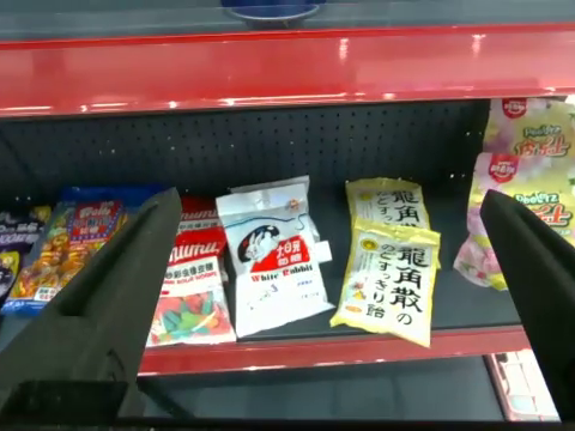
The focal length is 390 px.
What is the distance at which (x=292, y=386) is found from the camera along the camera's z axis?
2.873 ft

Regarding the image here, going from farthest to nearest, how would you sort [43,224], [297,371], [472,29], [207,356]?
[297,371] → [43,224] → [207,356] → [472,29]

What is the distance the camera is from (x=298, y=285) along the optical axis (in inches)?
22.09

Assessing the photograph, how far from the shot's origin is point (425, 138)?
2.155ft

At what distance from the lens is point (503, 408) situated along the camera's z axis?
0.829 metres

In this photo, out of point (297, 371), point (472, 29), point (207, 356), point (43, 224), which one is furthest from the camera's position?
point (297, 371)

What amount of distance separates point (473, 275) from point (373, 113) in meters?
0.293

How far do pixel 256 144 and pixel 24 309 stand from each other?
41.4 centimetres

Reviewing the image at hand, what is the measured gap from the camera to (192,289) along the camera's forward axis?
1.847 ft

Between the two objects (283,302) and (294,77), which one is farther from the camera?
(283,302)

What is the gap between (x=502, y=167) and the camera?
491 millimetres

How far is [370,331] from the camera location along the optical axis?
522mm

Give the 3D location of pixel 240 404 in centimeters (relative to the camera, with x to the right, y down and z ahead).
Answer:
(-10.2, 40.8, 85.5)

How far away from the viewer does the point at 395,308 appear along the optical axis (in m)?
0.534

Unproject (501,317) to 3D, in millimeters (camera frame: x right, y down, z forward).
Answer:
(303, 146, 551)

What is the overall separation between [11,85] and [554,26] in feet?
1.025

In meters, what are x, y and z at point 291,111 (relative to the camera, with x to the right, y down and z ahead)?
(0.006, -0.161, 0.615)

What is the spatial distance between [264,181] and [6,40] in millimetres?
499

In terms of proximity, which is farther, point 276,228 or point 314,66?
point 276,228

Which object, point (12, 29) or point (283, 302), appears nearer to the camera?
point (12, 29)

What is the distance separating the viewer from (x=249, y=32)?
0.731ft

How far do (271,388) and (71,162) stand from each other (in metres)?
0.608

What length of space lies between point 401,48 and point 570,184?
1.256 ft
